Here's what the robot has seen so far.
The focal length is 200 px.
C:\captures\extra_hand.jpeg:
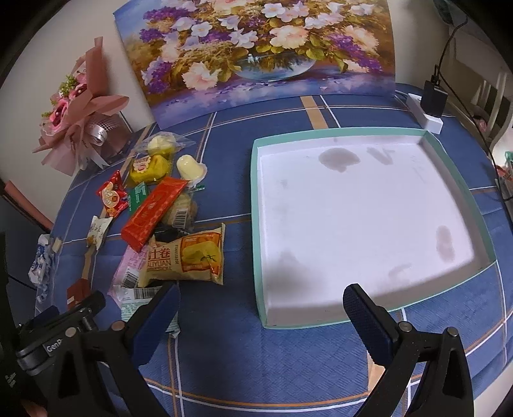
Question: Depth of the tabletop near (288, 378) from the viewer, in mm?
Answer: 138 mm

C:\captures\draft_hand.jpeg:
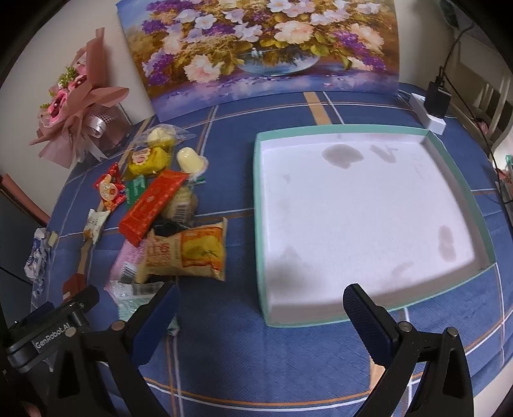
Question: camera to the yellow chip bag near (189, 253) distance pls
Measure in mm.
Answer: 178 mm

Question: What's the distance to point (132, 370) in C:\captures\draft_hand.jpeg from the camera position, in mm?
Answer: 40 mm

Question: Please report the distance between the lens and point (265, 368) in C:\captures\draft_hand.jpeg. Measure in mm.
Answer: 145 mm

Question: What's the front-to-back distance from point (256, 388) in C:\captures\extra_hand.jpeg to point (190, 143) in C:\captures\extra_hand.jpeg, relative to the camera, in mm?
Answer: 201 mm

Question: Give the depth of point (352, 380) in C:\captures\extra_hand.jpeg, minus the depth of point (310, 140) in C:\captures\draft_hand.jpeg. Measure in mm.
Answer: -126 mm

